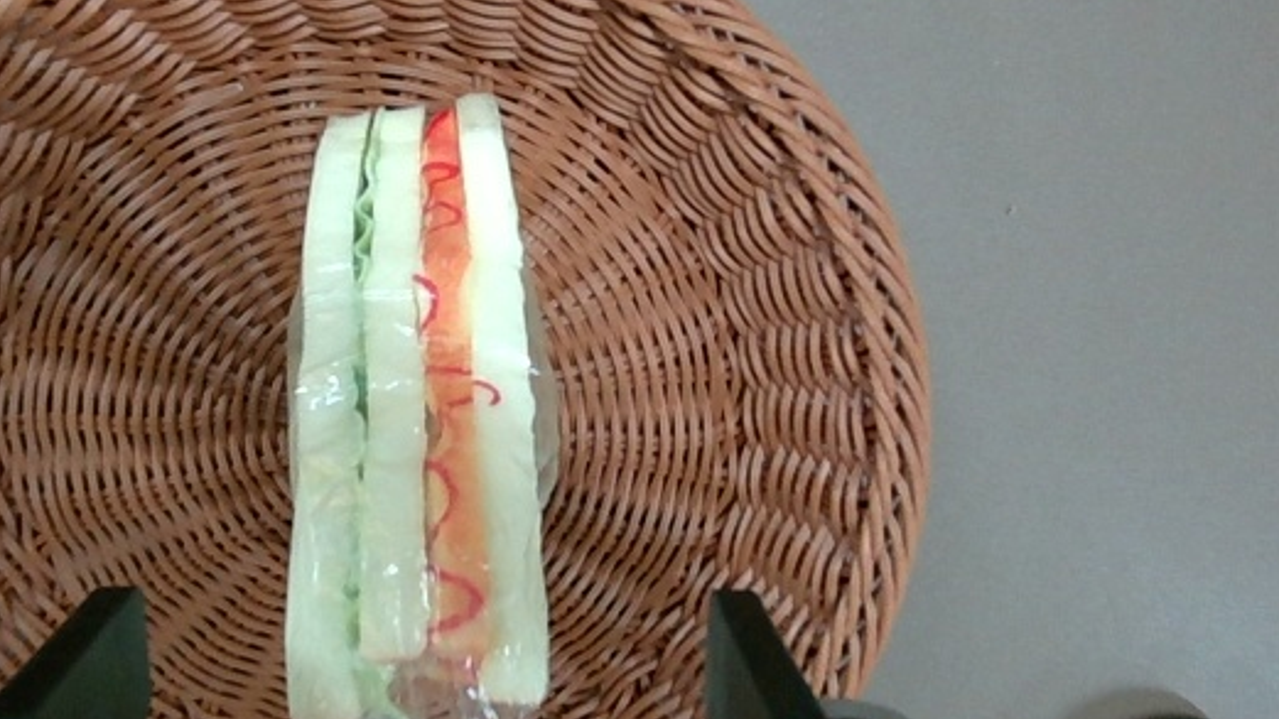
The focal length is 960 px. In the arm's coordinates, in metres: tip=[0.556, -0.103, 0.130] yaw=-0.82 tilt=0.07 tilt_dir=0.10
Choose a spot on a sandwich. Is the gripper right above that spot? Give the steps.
Sandwich: pixel (418, 460)
Where the gripper would land: (435, 585)
Error right in the image ≈ -0.004 m
Error up in the image ≈ 0.020 m
Image right, in the arm's axes = (cos(yaw), sin(yaw)) = (cos(-0.82), sin(-0.82)) = (0.682, -0.731)
Image up, in the arm's axes = (-sin(yaw), cos(yaw)) = (0.731, 0.682)
Move = error right × image right + error up × image up = -0.004 × (0.682, -0.731) + 0.020 × (0.731, 0.682) = (0.012, 0.017) m
New position = tip + move = (0.556, -0.103) + (0.012, 0.017) = (0.568, -0.086) m
Length of the move = √(0.012² + 0.017²) = 0.021 m
Lined up (within 0.02 m)? 0.021 ≥ 0.02, so no
